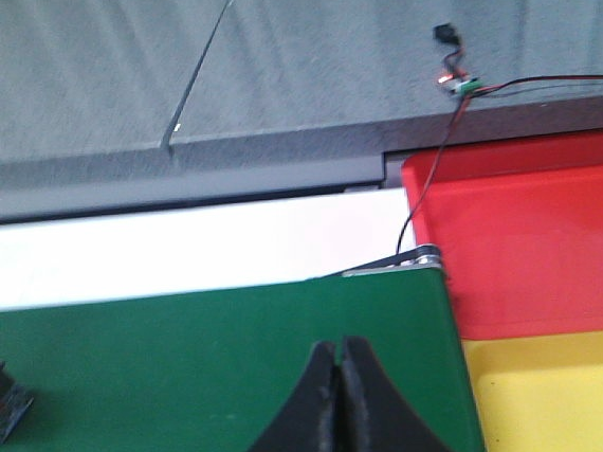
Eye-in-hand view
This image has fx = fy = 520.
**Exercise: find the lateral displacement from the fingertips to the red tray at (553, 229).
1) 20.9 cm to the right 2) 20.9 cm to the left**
1)

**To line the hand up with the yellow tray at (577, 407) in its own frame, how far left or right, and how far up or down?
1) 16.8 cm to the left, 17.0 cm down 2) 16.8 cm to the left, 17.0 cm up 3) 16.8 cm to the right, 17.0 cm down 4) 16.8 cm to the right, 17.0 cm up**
3)

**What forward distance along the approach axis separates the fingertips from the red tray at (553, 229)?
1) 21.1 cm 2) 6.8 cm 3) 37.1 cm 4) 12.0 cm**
3)

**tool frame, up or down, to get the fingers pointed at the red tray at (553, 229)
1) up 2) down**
2)

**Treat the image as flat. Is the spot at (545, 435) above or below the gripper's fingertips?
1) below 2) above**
1)

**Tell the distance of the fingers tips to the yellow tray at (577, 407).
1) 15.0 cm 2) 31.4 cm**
2)

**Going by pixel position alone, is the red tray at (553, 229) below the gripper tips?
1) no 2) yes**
1)

